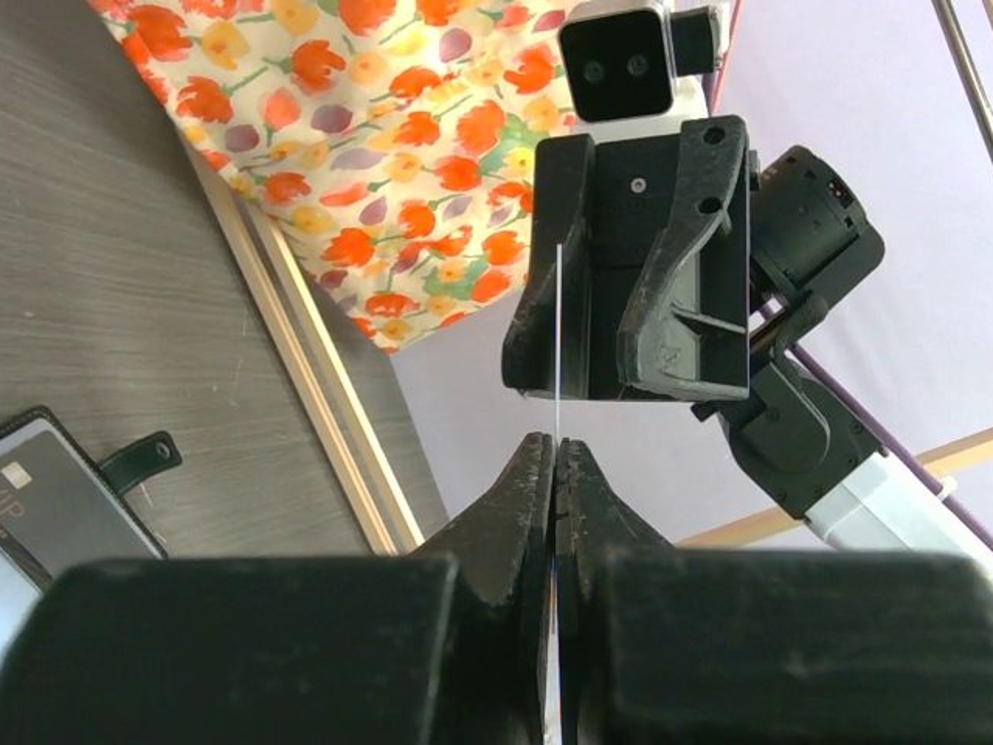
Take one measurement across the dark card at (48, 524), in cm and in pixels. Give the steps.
Real span ~ 5.2 cm
Opposite edges: (13, 559), (95, 479)
Span in the image = sqrt((95 - 13)**2 + (559 - 479)**2) = 115 px
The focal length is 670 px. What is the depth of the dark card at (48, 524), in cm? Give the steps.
Depth = focal length * real span / span in the image = 670 * 5.2 / 115 = 30.3 cm
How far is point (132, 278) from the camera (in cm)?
42.8
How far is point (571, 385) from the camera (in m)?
0.214
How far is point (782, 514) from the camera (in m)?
0.507
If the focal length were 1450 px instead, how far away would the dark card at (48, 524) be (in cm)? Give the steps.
Depth = focal length * real span / span in the image = 1450 * 5.2 / 115 = 65.6 cm
